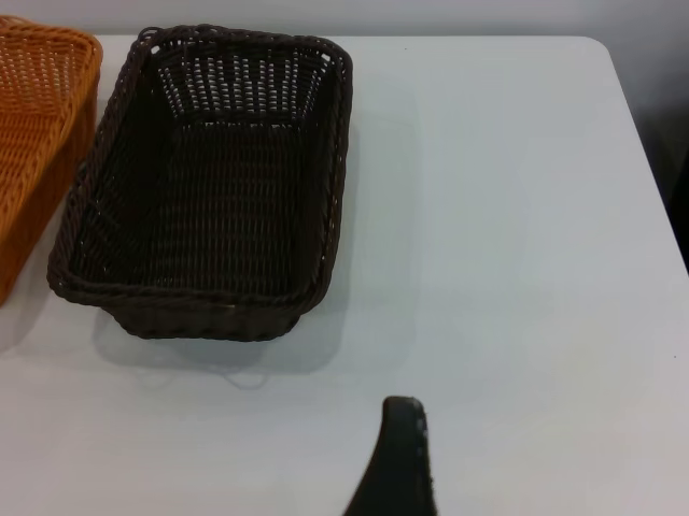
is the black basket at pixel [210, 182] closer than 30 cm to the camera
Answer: no
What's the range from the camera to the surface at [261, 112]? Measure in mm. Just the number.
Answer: 651
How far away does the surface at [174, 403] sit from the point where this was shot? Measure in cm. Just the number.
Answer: 48.5
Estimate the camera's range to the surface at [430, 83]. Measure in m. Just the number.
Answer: 0.655
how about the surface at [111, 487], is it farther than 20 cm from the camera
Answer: yes
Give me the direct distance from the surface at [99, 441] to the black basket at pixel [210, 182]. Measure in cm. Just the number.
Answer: 25.1
